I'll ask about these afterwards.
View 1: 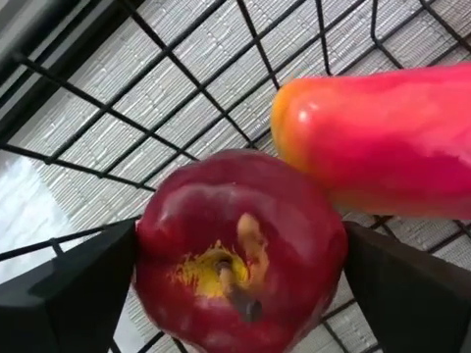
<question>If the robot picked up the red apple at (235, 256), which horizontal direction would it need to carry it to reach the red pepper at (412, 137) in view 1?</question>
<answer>right</answer>
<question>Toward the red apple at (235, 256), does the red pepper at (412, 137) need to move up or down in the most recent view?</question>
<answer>down</answer>
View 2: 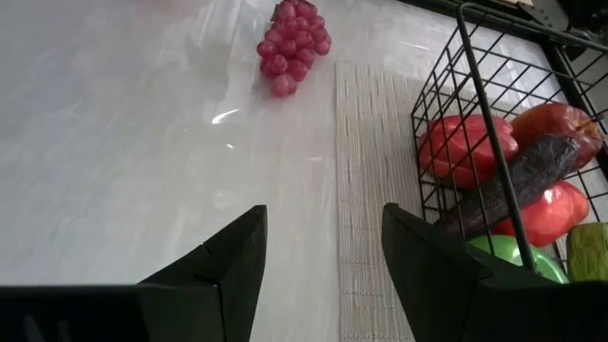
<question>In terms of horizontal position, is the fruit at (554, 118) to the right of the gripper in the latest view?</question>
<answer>yes</answer>
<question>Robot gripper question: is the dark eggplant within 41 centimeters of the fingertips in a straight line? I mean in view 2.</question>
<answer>yes</answer>
